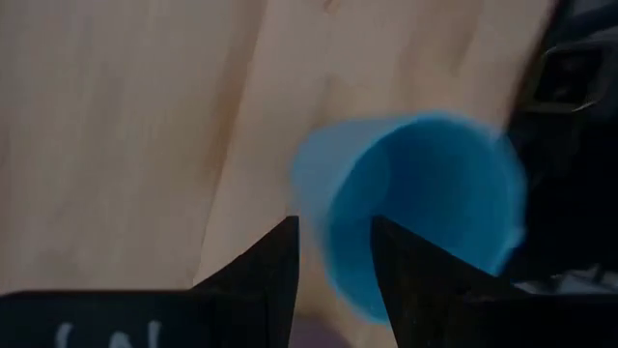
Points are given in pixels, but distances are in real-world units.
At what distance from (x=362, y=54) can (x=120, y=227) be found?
18.5 centimetres

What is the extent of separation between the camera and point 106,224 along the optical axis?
18.2 centimetres

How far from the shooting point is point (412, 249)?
0.254 feet

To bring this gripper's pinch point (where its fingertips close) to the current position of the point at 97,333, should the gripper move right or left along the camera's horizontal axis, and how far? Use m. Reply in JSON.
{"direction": "left", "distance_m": 0.034}

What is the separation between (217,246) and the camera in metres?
0.21

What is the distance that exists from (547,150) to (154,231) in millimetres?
288

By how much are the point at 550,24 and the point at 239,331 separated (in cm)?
31.4

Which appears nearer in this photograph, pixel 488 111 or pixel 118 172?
pixel 118 172

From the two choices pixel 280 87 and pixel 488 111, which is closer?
pixel 280 87

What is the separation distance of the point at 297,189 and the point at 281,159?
0.94 inches

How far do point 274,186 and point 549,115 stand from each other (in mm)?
213

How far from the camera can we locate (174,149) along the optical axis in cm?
18.4

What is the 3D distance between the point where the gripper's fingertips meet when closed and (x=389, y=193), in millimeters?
100

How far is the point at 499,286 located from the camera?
0.201ft

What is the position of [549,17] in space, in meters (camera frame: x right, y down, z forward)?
(0.186, -0.124, 0.241)

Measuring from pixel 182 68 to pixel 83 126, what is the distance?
0.06 meters

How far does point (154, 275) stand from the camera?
0.20 meters

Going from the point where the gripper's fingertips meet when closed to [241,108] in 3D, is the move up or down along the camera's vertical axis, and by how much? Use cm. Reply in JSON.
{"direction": "up", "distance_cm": 6.0}

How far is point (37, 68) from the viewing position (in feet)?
0.51

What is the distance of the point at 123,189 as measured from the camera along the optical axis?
0.18 meters

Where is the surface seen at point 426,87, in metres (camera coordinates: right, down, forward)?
(0.083, -0.064, 0.224)

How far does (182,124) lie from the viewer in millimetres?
182

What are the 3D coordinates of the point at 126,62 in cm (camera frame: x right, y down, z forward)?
(-9.9, -6.1, 16.7)

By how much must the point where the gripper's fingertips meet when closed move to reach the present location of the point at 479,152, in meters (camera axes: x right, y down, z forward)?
(0.064, -0.030, 0.028)
